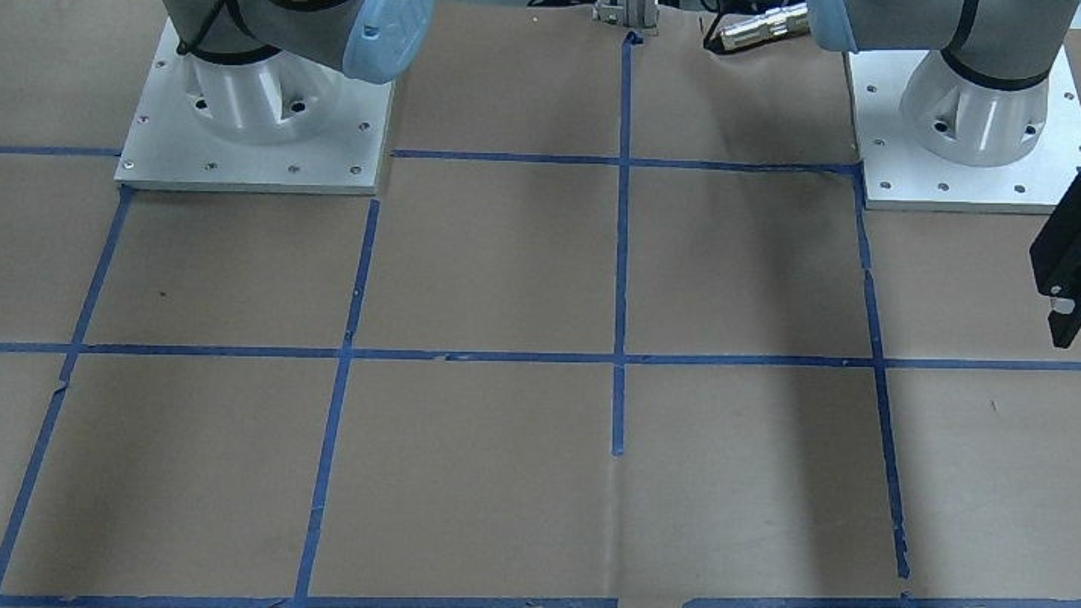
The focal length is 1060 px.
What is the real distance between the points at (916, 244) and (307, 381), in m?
0.594
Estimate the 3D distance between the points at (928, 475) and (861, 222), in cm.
28.8
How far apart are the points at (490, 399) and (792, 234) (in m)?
0.345
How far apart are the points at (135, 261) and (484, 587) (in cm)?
48.2
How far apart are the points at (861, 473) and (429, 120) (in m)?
0.589
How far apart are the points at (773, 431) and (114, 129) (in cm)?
75.2
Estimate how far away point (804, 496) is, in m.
0.908
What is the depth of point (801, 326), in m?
0.997
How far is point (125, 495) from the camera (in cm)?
87.8
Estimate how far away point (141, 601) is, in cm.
83.7
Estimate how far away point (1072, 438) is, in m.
0.951
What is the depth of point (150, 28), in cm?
114.9
